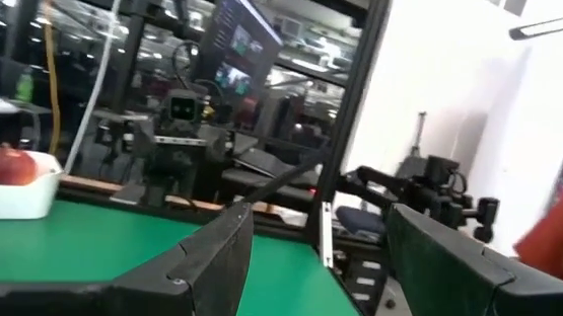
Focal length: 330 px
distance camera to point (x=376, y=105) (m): 2.86
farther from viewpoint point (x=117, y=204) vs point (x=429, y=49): point (x=429, y=49)
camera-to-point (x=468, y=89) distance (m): 2.56
